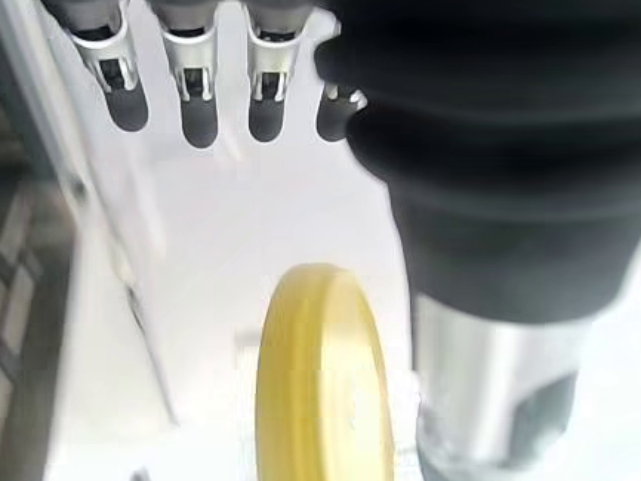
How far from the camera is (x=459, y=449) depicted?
8.2cm

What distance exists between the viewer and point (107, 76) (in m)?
0.141

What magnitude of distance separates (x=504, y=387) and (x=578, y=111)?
4.1cm

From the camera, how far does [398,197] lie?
0.210ft

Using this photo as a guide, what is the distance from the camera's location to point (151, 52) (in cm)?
47.4

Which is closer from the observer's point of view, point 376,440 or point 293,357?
point 293,357

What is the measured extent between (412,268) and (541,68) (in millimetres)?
32

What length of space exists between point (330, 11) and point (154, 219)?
23.12 inches

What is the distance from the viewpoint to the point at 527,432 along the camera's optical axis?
0.076 m

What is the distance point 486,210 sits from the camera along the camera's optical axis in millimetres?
55

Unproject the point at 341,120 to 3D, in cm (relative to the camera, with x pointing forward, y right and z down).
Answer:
(16.4, 0.7, -4.3)

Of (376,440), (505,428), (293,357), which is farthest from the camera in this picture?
(376,440)

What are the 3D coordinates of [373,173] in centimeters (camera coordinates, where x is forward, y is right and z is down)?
(6.7, 0.7, -1.0)

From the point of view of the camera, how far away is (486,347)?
6.7 centimetres

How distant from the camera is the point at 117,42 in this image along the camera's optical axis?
0.127m

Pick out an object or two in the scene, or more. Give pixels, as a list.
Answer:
- yellow plate (323, 418)

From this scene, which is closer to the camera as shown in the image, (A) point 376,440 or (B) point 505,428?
(B) point 505,428

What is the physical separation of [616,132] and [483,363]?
35 millimetres
